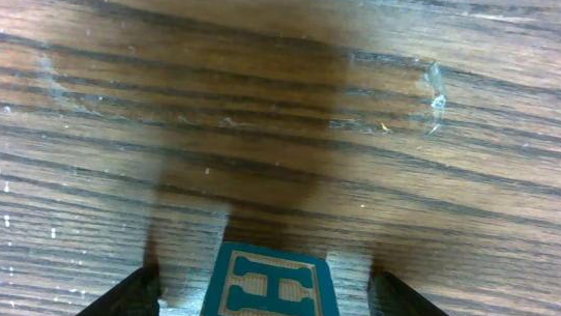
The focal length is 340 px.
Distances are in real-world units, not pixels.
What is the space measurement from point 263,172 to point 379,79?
1.39 inches

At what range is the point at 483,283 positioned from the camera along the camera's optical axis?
96mm

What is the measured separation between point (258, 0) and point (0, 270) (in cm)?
10.6

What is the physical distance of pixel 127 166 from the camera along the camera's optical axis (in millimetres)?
85

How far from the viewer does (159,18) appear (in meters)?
0.07

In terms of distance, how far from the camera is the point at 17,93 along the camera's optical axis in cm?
7.9

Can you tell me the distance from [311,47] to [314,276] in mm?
56

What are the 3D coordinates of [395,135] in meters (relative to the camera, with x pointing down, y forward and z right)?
(-0.005, 0.082, 0.028)

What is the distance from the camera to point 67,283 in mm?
97

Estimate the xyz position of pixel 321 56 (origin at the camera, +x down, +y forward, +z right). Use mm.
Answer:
(-23, 76, 9)

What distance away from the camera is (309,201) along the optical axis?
0.288 ft

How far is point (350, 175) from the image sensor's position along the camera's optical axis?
8.5cm

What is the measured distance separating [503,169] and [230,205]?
0.07 meters

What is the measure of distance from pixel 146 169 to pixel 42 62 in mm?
34

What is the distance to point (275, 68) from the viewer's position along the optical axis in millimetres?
77

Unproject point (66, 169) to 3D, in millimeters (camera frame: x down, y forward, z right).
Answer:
(3, 85, -56)

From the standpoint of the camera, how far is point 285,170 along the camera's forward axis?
0.279 ft

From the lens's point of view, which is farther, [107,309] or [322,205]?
[322,205]

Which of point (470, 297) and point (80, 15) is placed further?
point (470, 297)

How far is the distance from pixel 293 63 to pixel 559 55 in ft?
0.19

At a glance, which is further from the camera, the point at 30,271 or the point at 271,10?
the point at 30,271
